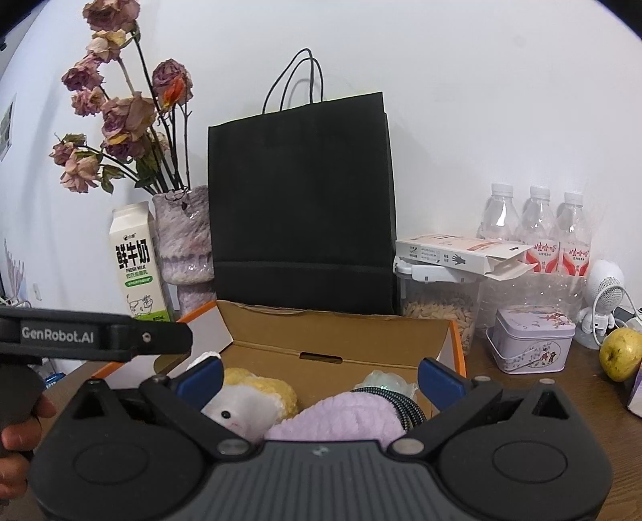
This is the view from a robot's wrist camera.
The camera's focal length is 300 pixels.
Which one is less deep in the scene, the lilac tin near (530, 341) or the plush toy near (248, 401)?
The plush toy is the nearer one.
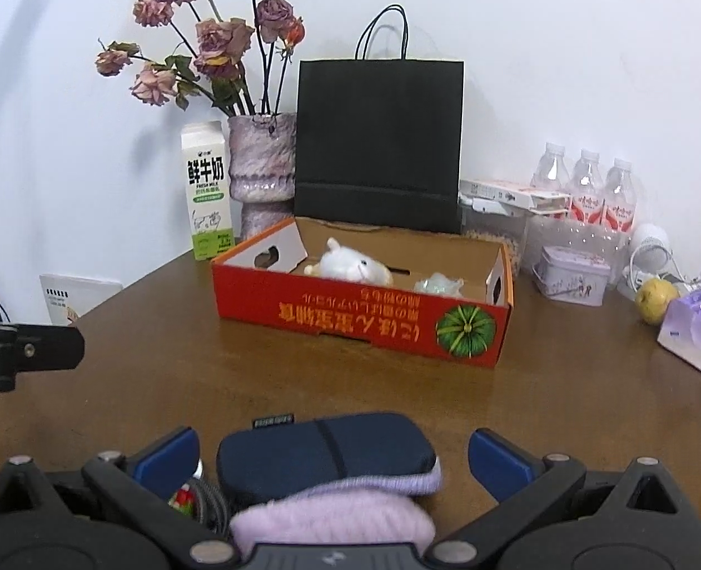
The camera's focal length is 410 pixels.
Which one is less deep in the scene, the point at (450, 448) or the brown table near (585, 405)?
The point at (450, 448) is the nearer one.
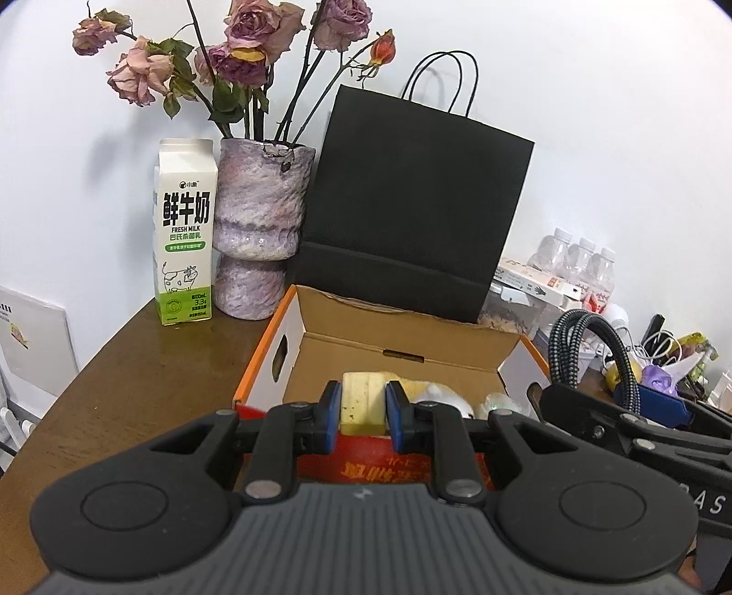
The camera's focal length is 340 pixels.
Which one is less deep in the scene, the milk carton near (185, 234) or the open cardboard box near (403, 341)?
The milk carton is the nearer one.
